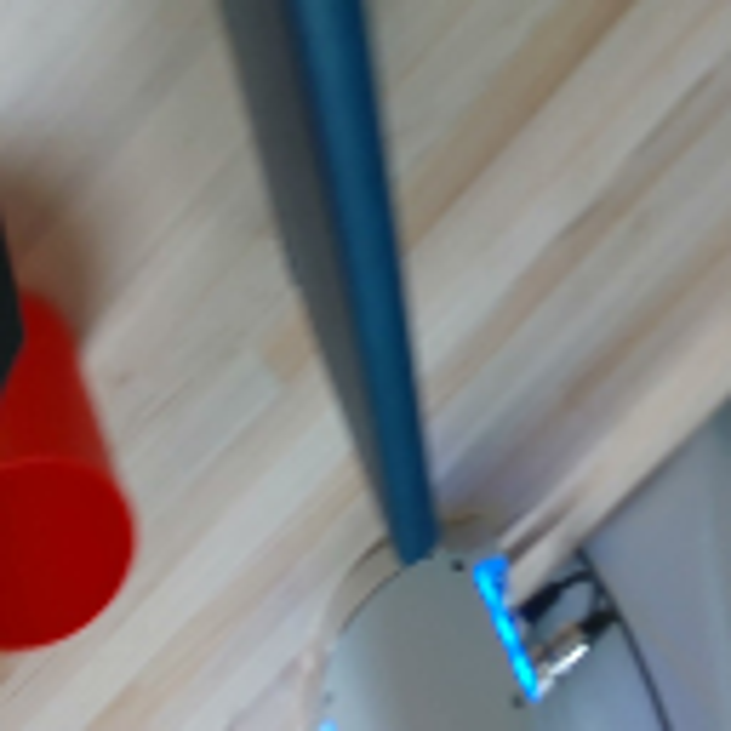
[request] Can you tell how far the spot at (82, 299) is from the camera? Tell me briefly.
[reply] The spot at (82, 299) is at a depth of 12.2 inches.
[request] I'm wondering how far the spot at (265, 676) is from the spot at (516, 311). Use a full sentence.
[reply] The vector from the spot at (516, 311) to the spot at (265, 676) has a length of 10.4 inches.
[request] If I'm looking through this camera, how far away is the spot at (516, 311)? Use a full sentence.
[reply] The z-distance from the camera to the spot at (516, 311) is 17.9 inches.
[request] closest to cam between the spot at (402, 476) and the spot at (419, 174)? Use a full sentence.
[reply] Between the spot at (419, 174) and the spot at (402, 476), the nearer to the camera turns out to be the spot at (402, 476).
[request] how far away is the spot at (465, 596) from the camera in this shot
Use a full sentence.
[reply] The camera is separated from the spot at (465, 596) by 19.1 inches.
